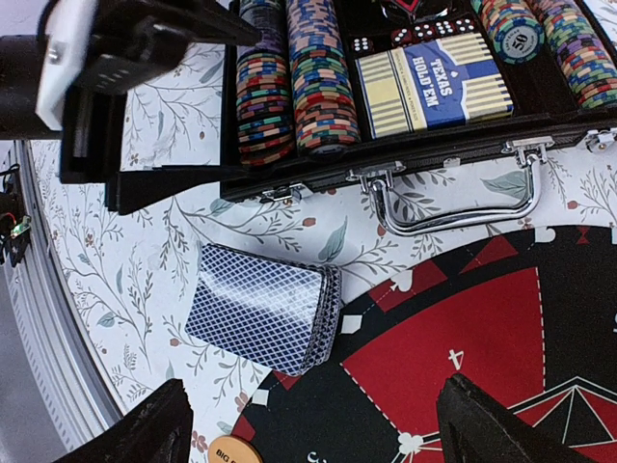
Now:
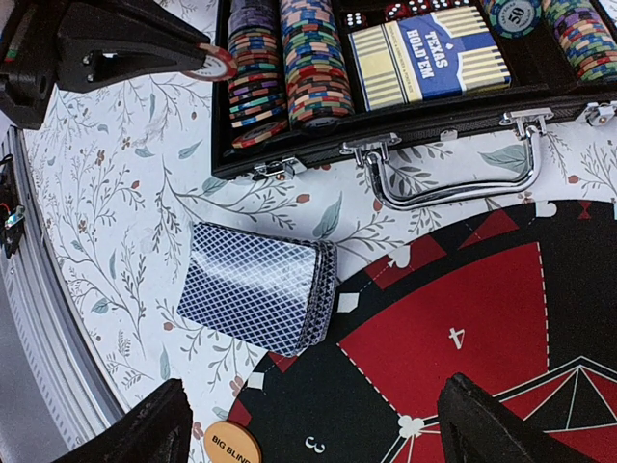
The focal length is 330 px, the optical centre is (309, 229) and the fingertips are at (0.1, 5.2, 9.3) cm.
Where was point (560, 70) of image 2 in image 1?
[562, 98]
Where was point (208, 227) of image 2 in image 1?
[216, 249]
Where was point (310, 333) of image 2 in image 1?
[315, 353]
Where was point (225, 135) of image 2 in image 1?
[233, 158]
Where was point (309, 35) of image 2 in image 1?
[317, 61]
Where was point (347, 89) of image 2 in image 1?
[354, 116]
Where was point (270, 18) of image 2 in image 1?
[278, 42]
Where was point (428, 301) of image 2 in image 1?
[429, 324]
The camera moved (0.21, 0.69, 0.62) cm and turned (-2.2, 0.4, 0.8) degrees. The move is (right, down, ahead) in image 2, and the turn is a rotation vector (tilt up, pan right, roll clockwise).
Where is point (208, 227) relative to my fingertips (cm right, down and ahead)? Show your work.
Match in image 1: (216, 249)
Lens distortion: too large to triangulate
Depth by eye ≈ 19.7 cm
Right of the camera ≈ -6.2 cm
Down from the camera ≈ -0.2 cm
From the fingertips = (right, down, depth) - fingertips = (-6.2, -0.2, 19.7) - (0.1, 5.2, 9.3) = (-6.3, -5.4, 10.4) cm
If I closed now, would that point be between the fingertips? no
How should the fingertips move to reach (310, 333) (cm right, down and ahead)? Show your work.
Match in image 1: (315, 353)
Lens distortion: small
With the camera's turn undone = (315, 353) rotated by (2.2, -0.4, -0.8) degrees = (314, 339)
Disparity in y = 339 - 333 = 6 px, too small to triangulate
Depth by eye ≈ 17.6 cm
Right of the camera ≈ 0.1 cm
Down from the camera ≈ 5.7 cm
From the fingertips = (right, down, depth) - fingertips = (0.1, 5.7, 17.6) - (0.1, 5.2, 9.3) = (0.0, 0.5, 8.3) cm
If I closed now, would that point be between the fingertips? no
